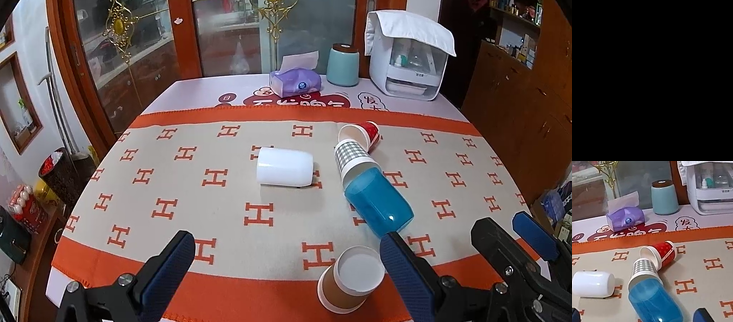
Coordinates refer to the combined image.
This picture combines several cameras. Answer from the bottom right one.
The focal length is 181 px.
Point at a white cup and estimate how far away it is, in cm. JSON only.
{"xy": [593, 284], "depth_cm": 40.1}
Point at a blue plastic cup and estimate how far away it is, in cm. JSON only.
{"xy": [655, 308], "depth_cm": 30.7}
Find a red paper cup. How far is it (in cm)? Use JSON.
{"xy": [662, 252], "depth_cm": 43.8}
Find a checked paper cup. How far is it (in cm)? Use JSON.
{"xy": [644, 268], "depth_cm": 38.3}
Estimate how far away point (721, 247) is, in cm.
49.3
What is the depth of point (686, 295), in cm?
38.2
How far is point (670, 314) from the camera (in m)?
0.29
